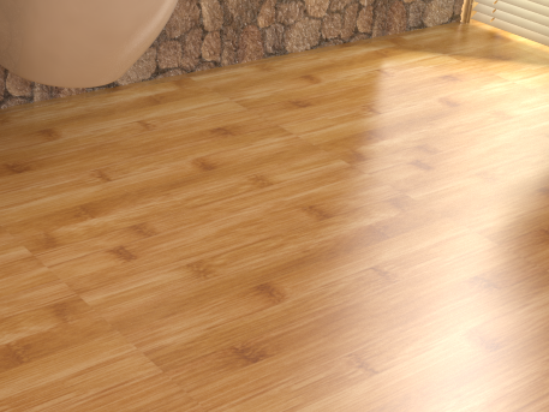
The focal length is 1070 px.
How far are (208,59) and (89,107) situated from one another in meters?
0.43

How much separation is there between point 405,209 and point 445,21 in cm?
141

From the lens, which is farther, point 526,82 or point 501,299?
point 526,82

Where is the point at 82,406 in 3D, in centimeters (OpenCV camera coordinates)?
(-29, 31, 162)

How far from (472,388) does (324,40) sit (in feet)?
5.53

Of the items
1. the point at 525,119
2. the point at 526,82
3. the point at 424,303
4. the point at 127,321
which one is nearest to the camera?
the point at 127,321

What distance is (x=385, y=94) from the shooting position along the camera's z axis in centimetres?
296

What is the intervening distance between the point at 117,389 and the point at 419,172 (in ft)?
3.58

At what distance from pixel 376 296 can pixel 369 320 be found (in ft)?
0.29

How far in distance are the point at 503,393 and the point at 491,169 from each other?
903 millimetres

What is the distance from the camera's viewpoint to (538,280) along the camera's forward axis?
2099 millimetres

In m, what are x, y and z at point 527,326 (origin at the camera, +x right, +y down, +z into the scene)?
(0.46, 0.22, 1.95)

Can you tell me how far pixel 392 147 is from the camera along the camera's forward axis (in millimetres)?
2628

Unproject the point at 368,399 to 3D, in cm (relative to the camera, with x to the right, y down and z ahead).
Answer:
(15, 31, 171)

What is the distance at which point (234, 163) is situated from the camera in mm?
2461

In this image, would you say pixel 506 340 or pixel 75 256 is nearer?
pixel 506 340

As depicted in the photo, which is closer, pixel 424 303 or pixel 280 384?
pixel 280 384

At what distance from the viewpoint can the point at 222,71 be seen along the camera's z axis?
301 centimetres

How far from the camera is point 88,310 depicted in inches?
73.2

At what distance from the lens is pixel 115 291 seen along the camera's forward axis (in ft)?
6.31

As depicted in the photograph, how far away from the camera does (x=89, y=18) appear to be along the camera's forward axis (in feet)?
6.95

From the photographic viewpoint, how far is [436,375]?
178 cm

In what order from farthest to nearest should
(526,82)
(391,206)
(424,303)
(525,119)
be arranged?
1. (526,82)
2. (525,119)
3. (391,206)
4. (424,303)
